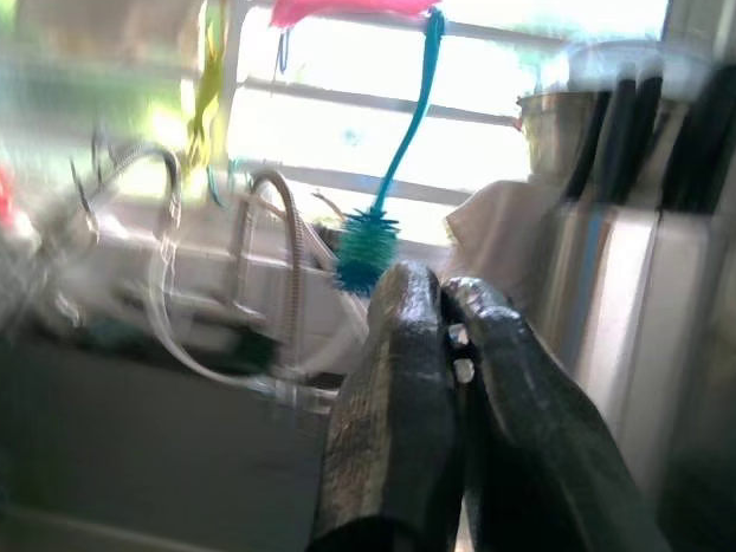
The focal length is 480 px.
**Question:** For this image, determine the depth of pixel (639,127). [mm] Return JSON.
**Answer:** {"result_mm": 334}

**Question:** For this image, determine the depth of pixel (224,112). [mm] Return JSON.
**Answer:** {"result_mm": 586}

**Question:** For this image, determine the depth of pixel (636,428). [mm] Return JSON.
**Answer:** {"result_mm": 306}

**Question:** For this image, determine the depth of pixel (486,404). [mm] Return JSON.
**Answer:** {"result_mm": 63}

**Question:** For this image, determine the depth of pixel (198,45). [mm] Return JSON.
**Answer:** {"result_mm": 578}

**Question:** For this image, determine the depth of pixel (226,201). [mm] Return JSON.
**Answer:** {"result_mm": 552}

